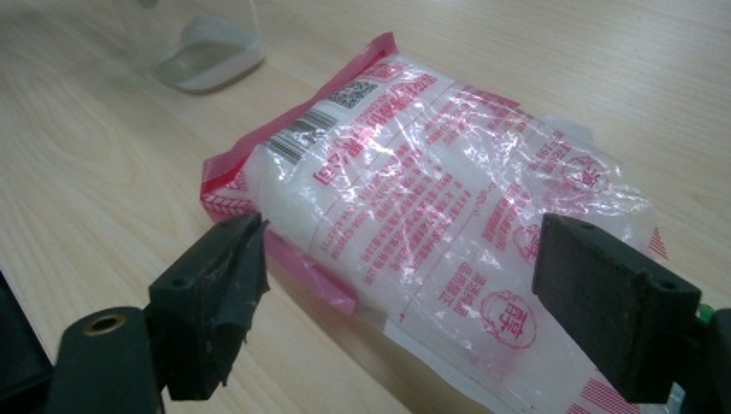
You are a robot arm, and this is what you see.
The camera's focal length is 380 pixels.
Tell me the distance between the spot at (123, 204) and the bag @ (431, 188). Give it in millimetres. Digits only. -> 160
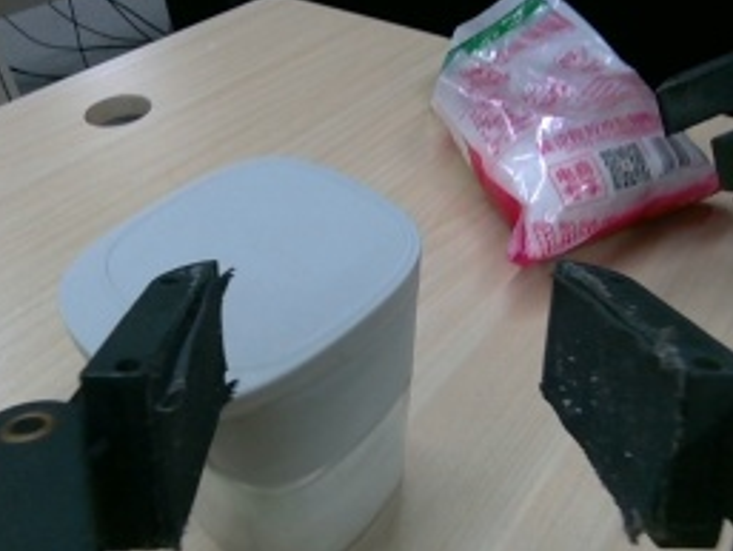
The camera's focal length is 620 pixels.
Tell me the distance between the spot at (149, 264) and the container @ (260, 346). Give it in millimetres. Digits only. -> 41
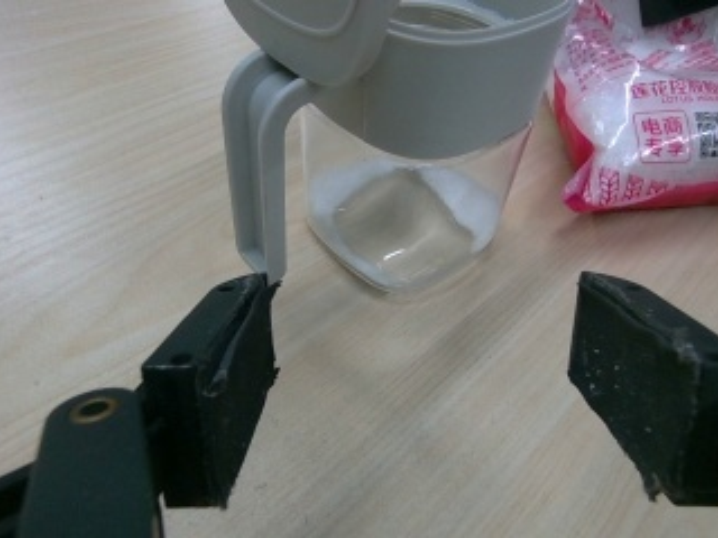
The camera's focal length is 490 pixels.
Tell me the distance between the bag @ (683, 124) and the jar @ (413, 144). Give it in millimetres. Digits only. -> 153
